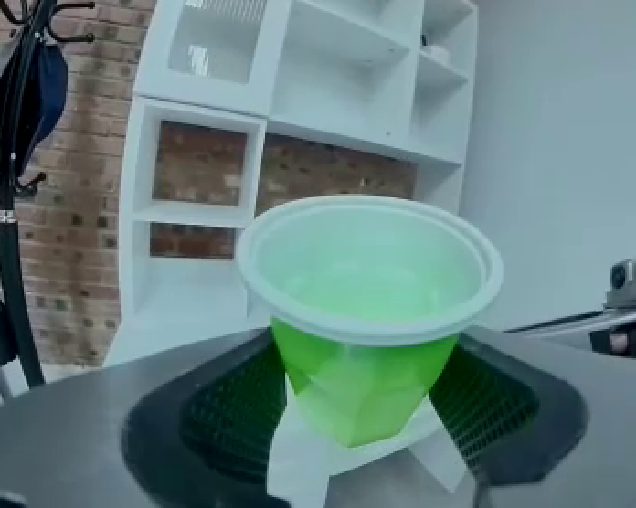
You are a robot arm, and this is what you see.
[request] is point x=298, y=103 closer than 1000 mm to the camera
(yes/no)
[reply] yes
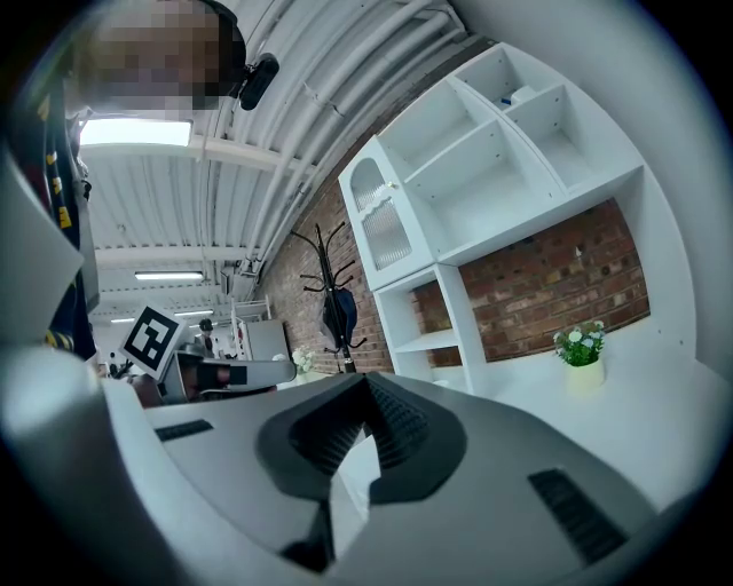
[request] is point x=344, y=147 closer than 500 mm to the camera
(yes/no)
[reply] no
